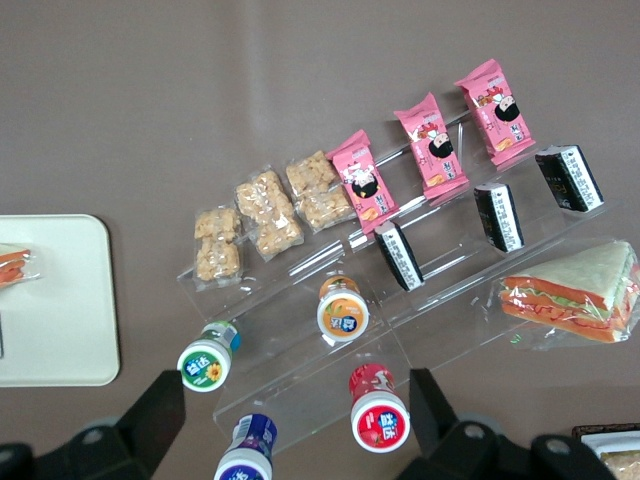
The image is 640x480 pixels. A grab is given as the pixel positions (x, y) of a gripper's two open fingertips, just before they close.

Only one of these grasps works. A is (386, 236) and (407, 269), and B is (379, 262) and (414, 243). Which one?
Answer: B

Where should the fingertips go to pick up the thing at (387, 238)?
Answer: [[378, 261], [416, 245]]

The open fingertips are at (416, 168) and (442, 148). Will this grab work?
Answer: No

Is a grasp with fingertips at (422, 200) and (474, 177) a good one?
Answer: No

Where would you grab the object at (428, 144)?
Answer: [[406, 175], [452, 141]]

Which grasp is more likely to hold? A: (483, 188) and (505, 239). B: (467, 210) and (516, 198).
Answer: B

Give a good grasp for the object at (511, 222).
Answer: [[468, 225], [520, 201]]

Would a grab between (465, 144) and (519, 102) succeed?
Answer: Yes

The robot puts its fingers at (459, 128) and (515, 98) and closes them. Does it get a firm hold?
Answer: Yes

